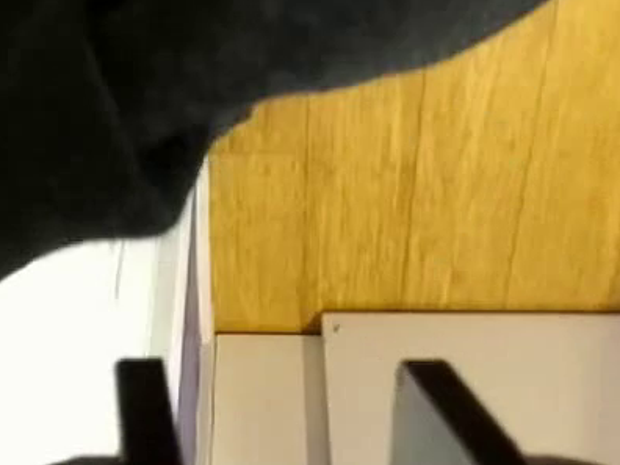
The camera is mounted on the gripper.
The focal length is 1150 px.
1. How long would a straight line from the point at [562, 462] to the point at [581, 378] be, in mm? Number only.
1367
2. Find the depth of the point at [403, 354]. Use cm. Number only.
147.8
